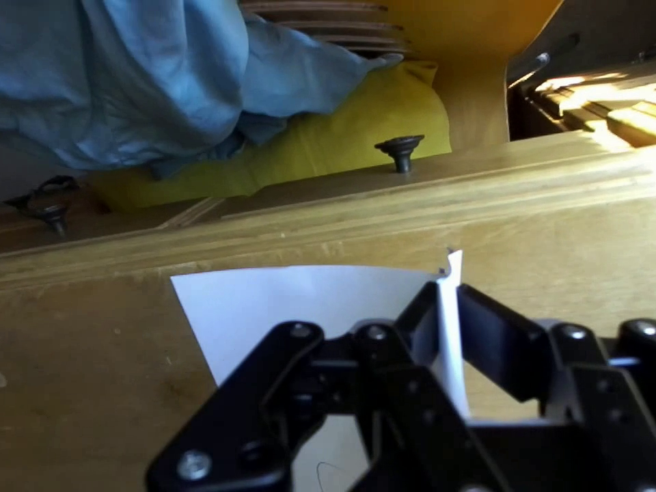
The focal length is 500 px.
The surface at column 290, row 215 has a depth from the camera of 245 mm.
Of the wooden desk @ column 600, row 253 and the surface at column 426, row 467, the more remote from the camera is the wooden desk @ column 600, row 253.
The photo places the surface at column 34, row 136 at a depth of 304 mm.
